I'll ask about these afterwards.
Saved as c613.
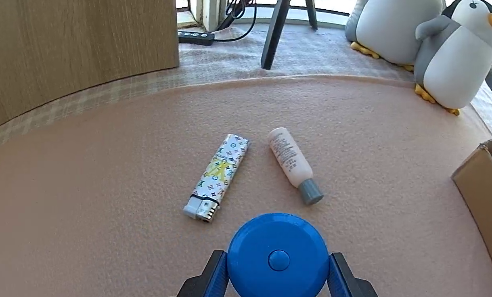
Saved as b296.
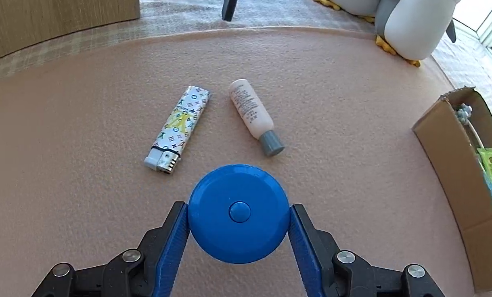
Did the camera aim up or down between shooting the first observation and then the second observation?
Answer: down
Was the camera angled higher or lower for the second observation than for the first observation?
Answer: lower
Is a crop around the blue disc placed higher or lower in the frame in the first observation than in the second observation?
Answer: lower
